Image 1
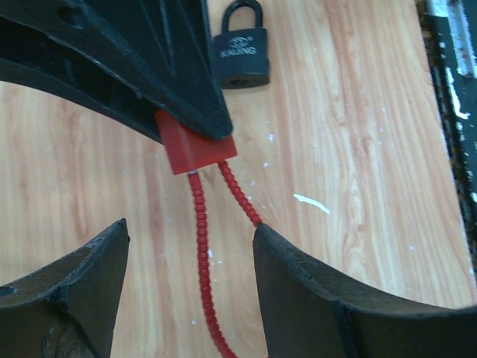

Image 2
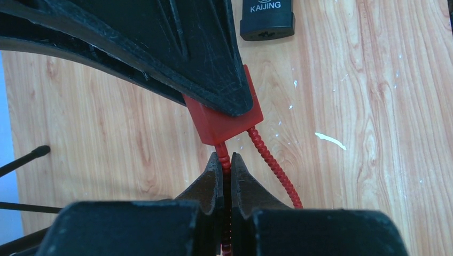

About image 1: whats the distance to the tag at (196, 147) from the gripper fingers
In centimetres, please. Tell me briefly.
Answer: 3.6 cm.
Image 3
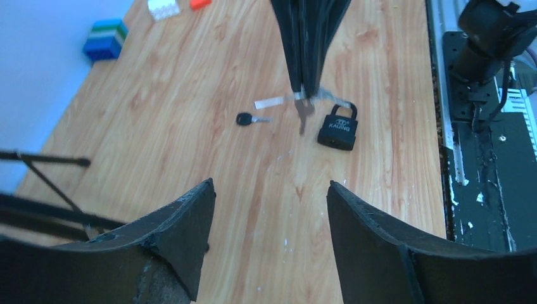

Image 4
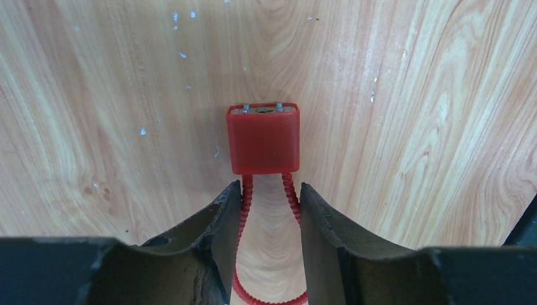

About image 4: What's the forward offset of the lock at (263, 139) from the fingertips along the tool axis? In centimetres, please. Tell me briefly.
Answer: About 0.8 cm along the axis.
